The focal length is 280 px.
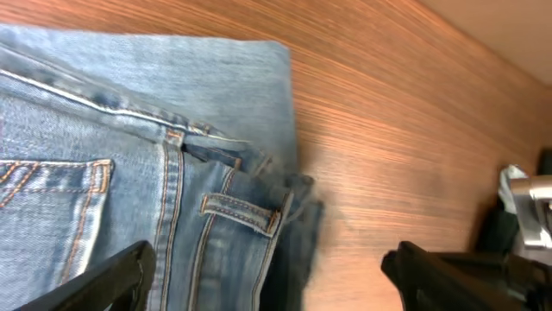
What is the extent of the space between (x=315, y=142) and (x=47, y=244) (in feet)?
0.677

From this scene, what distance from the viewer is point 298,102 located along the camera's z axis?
243 mm

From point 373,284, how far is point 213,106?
0.262 meters

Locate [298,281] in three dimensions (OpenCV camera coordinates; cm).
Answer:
(2.1, 11.7, 26.2)

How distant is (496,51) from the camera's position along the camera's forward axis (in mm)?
380

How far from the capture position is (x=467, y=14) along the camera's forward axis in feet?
1.022

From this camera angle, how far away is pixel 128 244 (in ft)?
0.623

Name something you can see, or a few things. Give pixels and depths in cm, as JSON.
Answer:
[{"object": "jeans", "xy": [130, 155], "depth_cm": 18.4}]

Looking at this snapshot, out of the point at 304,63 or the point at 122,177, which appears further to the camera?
the point at 304,63

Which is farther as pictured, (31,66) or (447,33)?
(447,33)

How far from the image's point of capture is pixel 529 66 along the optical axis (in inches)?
16.03

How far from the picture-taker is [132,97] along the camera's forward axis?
18.3 cm

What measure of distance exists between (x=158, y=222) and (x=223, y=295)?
0.269 feet

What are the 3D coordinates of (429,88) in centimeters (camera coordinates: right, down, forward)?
(17.7, -7.8, 32.3)

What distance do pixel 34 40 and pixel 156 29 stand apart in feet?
0.220

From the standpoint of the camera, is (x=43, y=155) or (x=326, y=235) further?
(x=326, y=235)

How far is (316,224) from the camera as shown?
0.873 ft

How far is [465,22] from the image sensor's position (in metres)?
0.328
